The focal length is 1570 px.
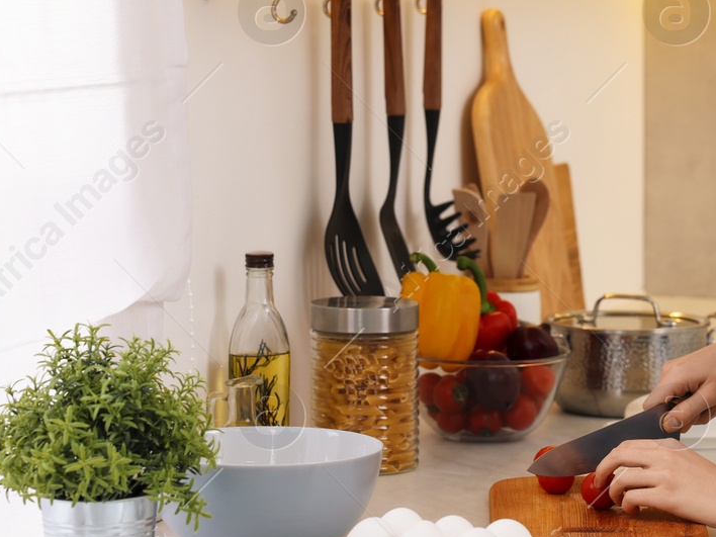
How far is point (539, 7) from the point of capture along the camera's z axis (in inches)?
99.7

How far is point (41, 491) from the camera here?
123 cm

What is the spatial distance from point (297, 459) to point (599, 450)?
29 cm

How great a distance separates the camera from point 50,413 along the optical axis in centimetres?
124

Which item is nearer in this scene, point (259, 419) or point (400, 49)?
point (259, 419)

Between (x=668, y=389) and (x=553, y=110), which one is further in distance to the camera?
(x=553, y=110)

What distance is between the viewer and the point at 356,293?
6.50 feet

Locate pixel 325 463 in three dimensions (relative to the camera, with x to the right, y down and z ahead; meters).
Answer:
(-0.03, 0.17, 1.36)

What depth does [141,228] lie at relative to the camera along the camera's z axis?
1.49m

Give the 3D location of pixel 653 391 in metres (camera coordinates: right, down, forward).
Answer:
(0.32, 0.13, 1.68)

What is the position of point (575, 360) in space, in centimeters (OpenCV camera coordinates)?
(29, 12, 210)

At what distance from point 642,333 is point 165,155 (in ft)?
2.70

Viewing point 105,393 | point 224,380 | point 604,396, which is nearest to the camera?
point 105,393

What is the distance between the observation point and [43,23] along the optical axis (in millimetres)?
1385

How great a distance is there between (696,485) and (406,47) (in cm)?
93

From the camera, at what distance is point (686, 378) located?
1.66 metres

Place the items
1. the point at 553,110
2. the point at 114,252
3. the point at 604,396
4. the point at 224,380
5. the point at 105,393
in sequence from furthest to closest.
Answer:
the point at 553,110 → the point at 604,396 → the point at 224,380 → the point at 114,252 → the point at 105,393

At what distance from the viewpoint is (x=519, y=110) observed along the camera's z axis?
239 centimetres

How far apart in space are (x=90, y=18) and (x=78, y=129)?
10 cm

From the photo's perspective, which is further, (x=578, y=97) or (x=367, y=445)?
(x=578, y=97)

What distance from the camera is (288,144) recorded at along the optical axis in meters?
1.89

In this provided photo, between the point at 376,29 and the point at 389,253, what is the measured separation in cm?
30

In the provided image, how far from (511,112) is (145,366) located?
1.22 m
